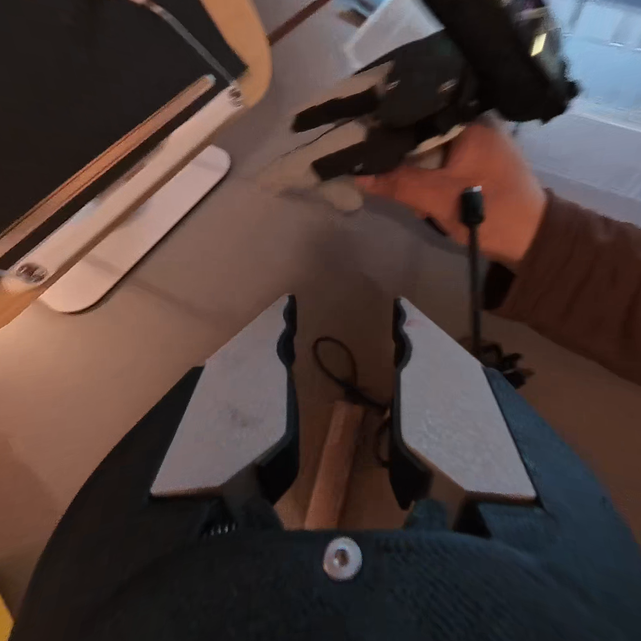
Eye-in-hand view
measured depth of the worktop at <123, 361> (millimeters): 283
farther target (pixel <319, 91>, pixel <523, 318>): pixel <319, 91>
less depth (pixel <440, 37> vs pixel <93, 203>): pixel <440, 37>
farther from camera (pixel <375, 352> vs pixel <585, 616>): pixel <375, 352>
